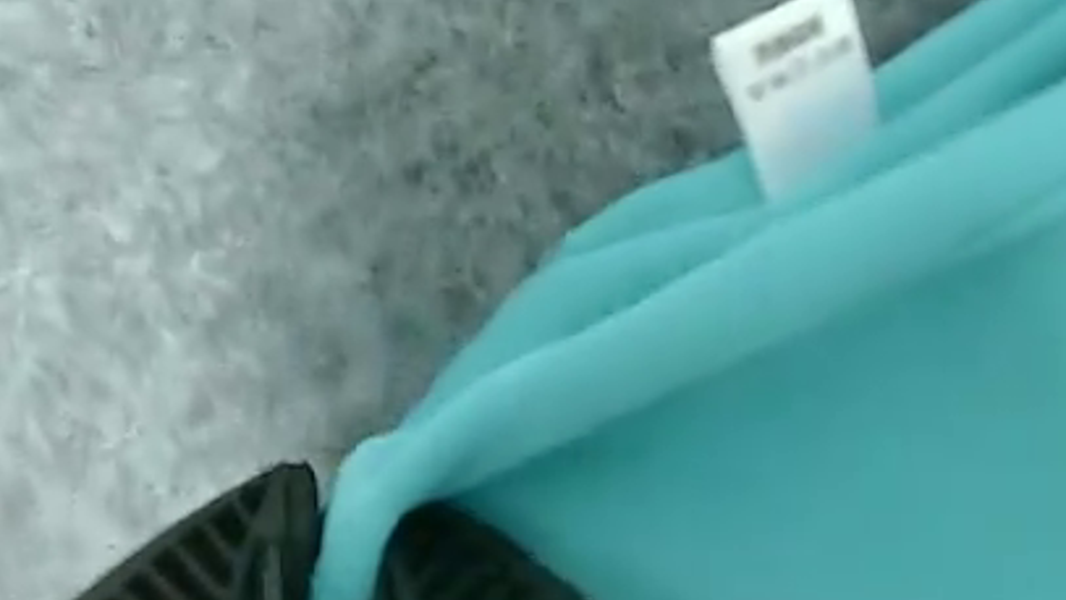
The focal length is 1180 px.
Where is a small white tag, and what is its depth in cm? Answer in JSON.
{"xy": [792, 79], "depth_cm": 12.3}
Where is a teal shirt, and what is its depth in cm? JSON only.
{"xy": [870, 465], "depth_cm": 12.3}
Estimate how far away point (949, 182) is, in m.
0.111
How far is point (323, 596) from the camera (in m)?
0.121
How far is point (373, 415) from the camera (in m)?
0.142
